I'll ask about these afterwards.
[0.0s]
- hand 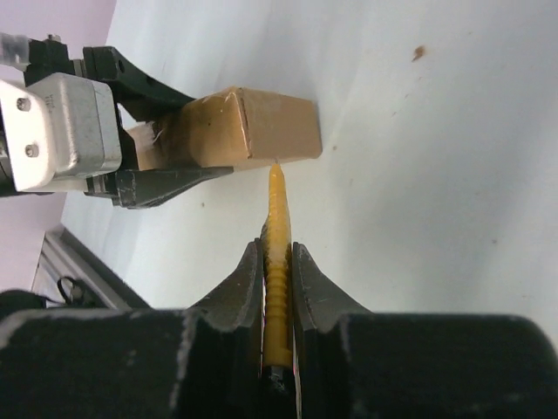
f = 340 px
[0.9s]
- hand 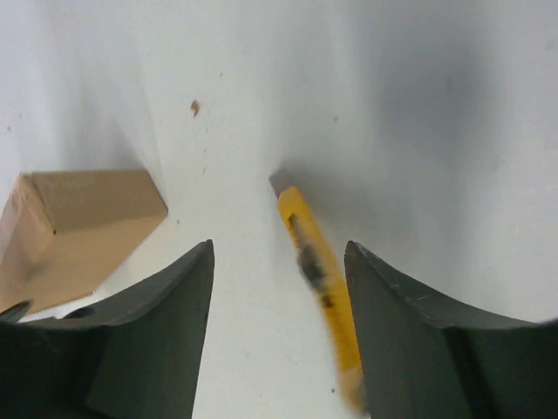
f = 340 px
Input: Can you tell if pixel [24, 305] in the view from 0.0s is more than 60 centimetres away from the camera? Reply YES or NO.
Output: NO
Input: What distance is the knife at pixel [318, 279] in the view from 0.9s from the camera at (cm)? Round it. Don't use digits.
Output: twenty centimetres
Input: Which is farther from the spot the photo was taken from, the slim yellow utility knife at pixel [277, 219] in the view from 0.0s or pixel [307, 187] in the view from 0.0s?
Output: pixel [307, 187] in the view from 0.0s
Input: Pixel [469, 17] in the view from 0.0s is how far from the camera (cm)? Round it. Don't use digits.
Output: twenty-four centimetres
